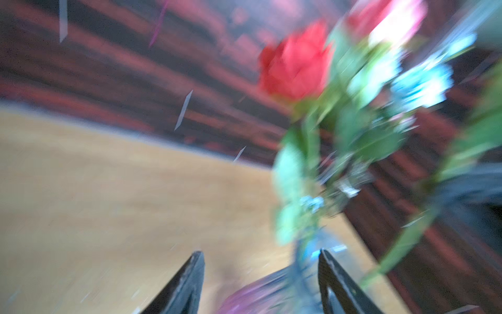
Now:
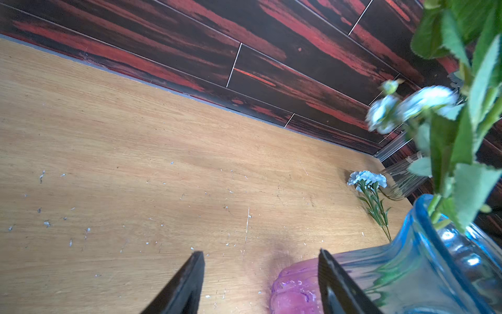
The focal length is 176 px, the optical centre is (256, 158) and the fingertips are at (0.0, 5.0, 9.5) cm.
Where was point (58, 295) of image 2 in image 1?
out of view
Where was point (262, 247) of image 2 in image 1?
[211, 279]
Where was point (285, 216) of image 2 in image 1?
[231, 247]
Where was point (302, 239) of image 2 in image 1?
[248, 266]
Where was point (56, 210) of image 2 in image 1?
out of view
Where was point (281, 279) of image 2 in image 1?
[225, 306]
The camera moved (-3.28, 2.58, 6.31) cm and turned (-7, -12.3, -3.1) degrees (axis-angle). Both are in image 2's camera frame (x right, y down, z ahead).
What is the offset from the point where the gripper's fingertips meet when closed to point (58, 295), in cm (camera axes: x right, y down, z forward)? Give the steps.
Same point in image 1: out of view, so can't triangulate
Depth ≈ 16.8 cm
Right of the camera ≈ -19.0 cm
Down from the camera ≈ 12.1 cm
From the fingertips = (right, down, depth) − fingertips = (-19.0, 12.1, 16.8) − (0.0, 5.0, 9.5) = (-19.0, 7.1, 7.3) cm
Would closing now pinch that exact spot? no
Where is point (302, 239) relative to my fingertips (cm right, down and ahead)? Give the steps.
Same point in image 1: (248, 266)
Lens distortion: small
Without the rotation = (248, 266) rotated by (7, 12.3, 3.1) degrees = (280, 240)
Shift in x = 280 − 302 = -22 px
Pixels from centre = 280 − 256 = 24 px
Depth = (focal length × move right − pixels from centre × move ahead) ÷ shift = (176 × (-3.28) − 24 × 6.31) ÷ (-22) = (-577.28 − 151.44) ÷ (-22) = -728.72 ÷ (-22) = 33.1 cm
Right of the camera ≈ 8.6 cm
Down from the camera ≈ 14.2 cm
From the fingertips = (right, down, depth) − fingertips = (8.6, 14.2, 33.1) − (0.0, 5.0, 9.5) = (8.6, 9.2, 23.6) cm
Would closing now pinch that exact spot? no
